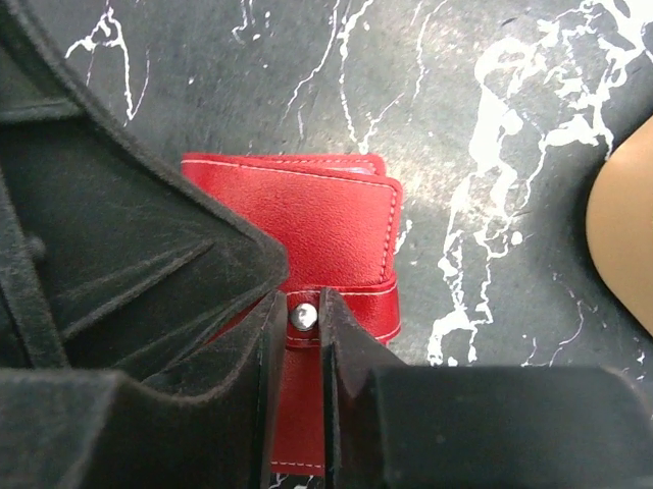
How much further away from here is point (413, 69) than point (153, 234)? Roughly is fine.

7 cm.

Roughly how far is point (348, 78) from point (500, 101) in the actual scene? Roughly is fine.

6 cm.

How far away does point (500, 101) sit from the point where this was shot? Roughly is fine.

17 cm.

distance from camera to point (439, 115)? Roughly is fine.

17 cm.

